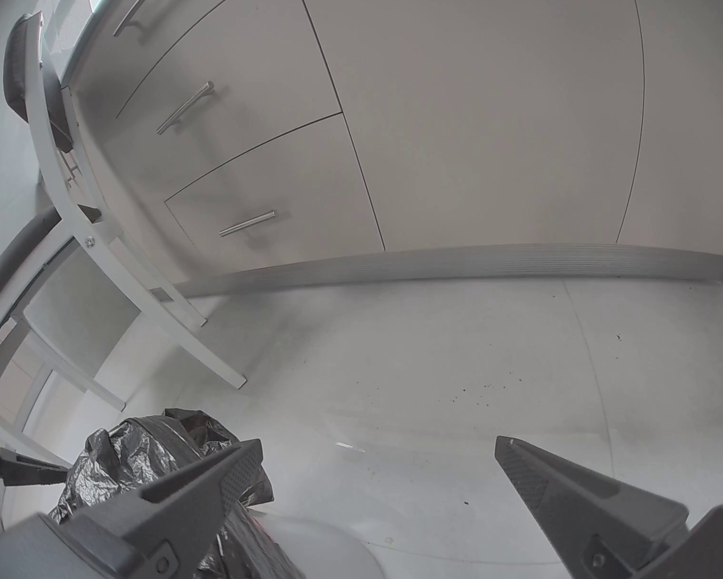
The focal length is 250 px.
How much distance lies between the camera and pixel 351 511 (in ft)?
0.76

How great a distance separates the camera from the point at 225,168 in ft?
1.25

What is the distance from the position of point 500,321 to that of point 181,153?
0.64 m

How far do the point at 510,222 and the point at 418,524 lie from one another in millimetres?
414

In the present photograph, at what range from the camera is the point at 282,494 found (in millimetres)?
267

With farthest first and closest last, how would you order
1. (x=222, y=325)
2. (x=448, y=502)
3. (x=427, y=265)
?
(x=222, y=325), (x=427, y=265), (x=448, y=502)

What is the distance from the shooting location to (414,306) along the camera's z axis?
18.32 inches

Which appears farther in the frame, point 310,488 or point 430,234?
point 430,234

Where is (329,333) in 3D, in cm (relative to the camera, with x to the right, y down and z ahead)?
(-6.4, 8.5, 47.8)

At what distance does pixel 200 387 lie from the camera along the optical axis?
47.5cm

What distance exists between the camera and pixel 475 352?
351 millimetres

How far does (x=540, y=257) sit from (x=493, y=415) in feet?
0.99

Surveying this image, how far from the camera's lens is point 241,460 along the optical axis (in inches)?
2.73

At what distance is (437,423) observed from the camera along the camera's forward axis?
290 mm

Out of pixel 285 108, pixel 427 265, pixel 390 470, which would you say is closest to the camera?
pixel 390 470

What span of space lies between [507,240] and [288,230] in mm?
371

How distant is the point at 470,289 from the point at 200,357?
1.671 feet

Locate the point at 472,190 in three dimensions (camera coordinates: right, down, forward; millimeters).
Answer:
(149, -138, 309)

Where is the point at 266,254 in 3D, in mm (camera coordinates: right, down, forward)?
(-197, -76, 501)

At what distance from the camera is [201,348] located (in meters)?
0.36

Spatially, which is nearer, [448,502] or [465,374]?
[448,502]

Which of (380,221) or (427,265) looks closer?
(380,221)

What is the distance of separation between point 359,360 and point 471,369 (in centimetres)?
18.3
